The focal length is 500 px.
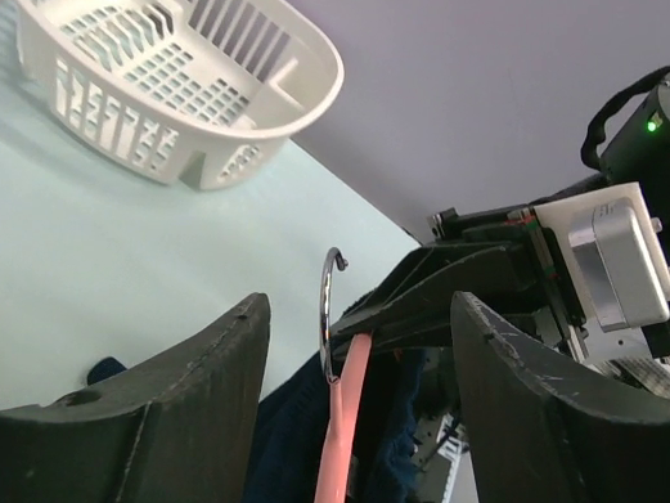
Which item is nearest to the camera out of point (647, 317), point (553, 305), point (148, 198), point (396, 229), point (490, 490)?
point (490, 490)

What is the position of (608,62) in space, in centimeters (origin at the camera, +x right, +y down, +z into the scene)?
(35.4, -24.5, 62.2)

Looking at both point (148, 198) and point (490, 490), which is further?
point (148, 198)

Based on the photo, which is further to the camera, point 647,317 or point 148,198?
point 148,198

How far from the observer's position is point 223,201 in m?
0.714

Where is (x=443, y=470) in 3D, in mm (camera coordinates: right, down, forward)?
(147, 298, 677)

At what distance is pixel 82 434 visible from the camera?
0.171 ft

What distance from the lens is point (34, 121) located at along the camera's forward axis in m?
0.633

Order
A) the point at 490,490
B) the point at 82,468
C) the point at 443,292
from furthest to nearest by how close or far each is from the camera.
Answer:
the point at 443,292 → the point at 490,490 → the point at 82,468

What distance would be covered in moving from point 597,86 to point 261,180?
1.612 feet

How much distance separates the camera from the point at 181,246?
0.651 m

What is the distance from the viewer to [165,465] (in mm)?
73

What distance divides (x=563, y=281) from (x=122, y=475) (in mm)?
219

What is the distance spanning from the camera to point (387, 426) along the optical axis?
0.932 ft

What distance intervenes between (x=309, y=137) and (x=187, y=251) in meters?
0.333

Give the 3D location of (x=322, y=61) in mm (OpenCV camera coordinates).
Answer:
(-19, -283, 745)

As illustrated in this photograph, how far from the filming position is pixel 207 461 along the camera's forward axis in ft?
0.299

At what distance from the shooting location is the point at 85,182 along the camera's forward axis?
628mm

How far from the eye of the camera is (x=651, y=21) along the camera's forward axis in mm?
574

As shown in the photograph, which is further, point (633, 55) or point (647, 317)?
point (633, 55)

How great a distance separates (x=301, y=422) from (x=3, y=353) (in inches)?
14.38

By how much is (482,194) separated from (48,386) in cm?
65.8

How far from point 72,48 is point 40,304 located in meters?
0.264
